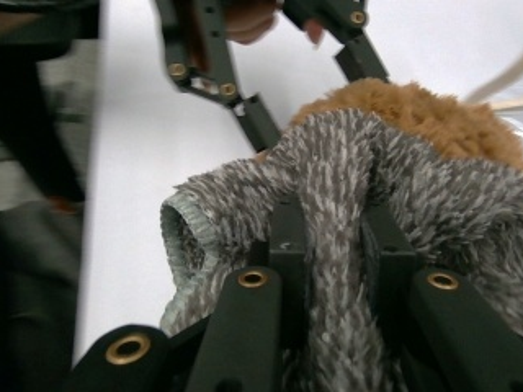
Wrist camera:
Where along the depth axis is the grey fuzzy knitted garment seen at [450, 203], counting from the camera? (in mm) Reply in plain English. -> Estimated at 92 millimetres.
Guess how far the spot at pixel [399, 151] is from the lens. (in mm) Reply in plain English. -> Roughly 111 millimetres from the viewpoint.
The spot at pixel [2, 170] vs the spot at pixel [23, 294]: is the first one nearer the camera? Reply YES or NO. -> NO
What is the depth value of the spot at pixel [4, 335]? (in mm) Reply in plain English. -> Close to 275 millimetres.
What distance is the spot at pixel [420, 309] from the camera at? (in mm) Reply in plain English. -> That's 62 millimetres.
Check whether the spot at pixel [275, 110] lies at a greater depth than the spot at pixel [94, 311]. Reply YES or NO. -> YES
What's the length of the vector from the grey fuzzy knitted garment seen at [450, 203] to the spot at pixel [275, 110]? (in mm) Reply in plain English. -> About 231 millimetres apart.
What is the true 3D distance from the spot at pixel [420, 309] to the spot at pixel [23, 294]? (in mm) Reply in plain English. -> Close to 346 millimetres.
